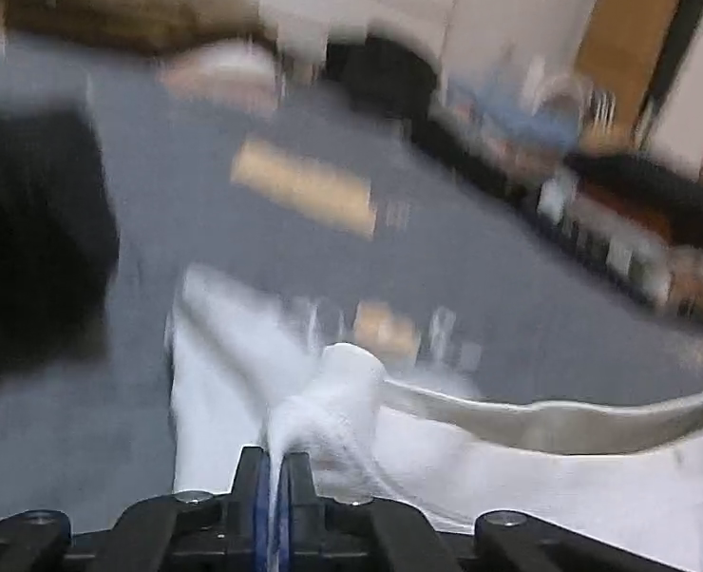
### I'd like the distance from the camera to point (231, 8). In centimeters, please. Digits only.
149

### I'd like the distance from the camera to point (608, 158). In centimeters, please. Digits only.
109

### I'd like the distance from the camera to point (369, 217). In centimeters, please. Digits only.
90

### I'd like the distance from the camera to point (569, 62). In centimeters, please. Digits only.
228

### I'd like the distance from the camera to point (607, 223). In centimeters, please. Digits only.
106

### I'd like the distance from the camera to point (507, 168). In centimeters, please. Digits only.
125

